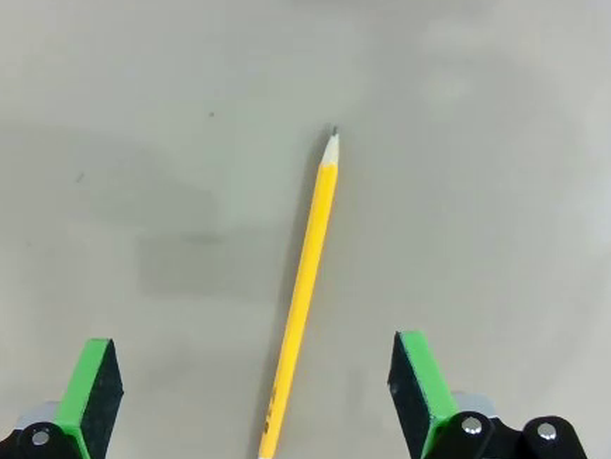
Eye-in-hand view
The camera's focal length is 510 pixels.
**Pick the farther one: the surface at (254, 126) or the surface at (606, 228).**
The surface at (606, 228).

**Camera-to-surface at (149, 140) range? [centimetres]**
Somewhere near 19.1 cm.

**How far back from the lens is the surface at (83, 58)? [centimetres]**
Looks like 17.7 cm.

